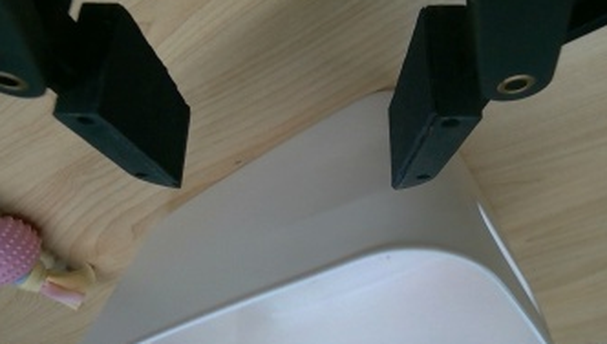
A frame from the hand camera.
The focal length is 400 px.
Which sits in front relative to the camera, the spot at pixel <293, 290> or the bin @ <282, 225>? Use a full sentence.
Measured from the camera, the closer of the spot at pixel <293, 290> and the bin @ <282, 225> is the bin @ <282, 225>.
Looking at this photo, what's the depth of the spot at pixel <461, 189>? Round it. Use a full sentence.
Measured from the camera, the spot at pixel <461, 189> is 17cm away.
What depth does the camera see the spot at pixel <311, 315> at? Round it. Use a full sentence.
The z-distance from the camera to the spot at pixel <311, 315> is 37cm.
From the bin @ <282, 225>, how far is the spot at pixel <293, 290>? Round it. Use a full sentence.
The straight-line distance between the bin @ <282, 225> and the spot at pixel <293, 290> is 20cm.
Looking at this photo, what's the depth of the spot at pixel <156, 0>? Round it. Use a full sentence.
The range from the camera to the spot at pixel <156, 0> is 24cm.
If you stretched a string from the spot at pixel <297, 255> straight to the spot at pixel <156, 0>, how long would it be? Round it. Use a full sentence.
The actual distance between the spot at pixel <297, 255> and the spot at pixel <156, 0> is close to 18cm.
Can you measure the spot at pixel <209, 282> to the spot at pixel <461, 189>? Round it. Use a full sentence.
A string stretched from the spot at pixel <209, 282> to the spot at pixel <461, 189> would measure 12cm.
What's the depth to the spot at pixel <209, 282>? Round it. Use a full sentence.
The spot at pixel <209, 282> lies at roughly 18cm from the camera.
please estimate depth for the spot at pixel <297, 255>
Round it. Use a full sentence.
The spot at pixel <297, 255> lies at roughly 16cm from the camera.
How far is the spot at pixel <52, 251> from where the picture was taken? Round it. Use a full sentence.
Measured from the camera, the spot at pixel <52, 251> is 39cm away.
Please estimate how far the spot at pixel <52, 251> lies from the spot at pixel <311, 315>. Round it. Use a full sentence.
The spot at pixel <52, 251> and the spot at pixel <311, 315> sit about 25cm from each other.
